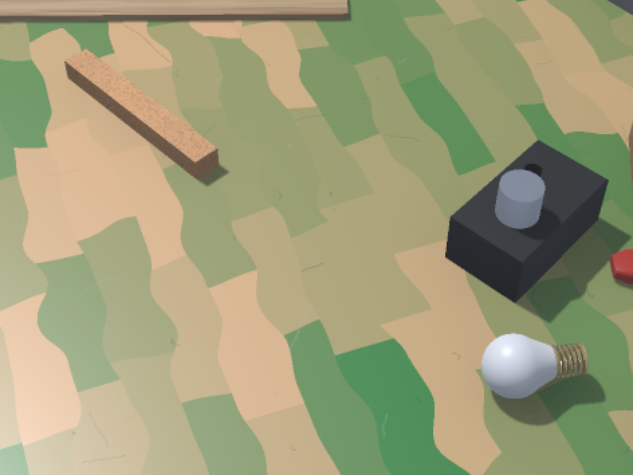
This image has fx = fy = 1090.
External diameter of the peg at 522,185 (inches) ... 0.7
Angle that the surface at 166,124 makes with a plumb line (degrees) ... 90
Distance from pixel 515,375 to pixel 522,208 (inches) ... 2.6
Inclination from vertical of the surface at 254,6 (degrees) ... 90
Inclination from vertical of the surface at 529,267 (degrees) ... 1
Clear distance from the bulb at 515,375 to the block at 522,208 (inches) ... 1.0
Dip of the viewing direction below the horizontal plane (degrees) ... 49
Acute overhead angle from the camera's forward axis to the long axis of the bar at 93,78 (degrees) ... 44
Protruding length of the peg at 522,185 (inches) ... 0.6
